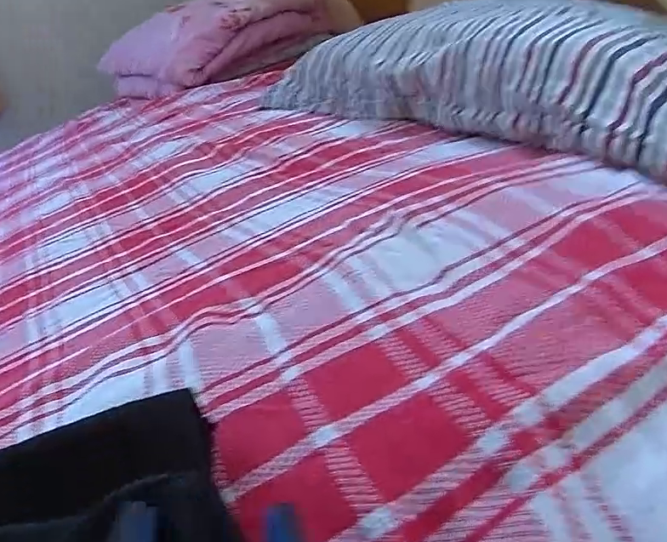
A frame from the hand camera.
The point at (575, 328) lies at roughly 16.2cm from the camera.
The segment joining the pillow seen at (538, 72) and the folded blanket seen at (216, 40) has a length of 75.8cm.
The depth of the pillow seen at (538, 72) is 37.3cm.
Looking through the camera, the folded blanket seen at (216, 40) is about 95.8cm away.
The point at (84, 108) lies at roughly 192.5cm from the camera.
The point at (455, 8) lies at roughly 56.6cm from the camera.
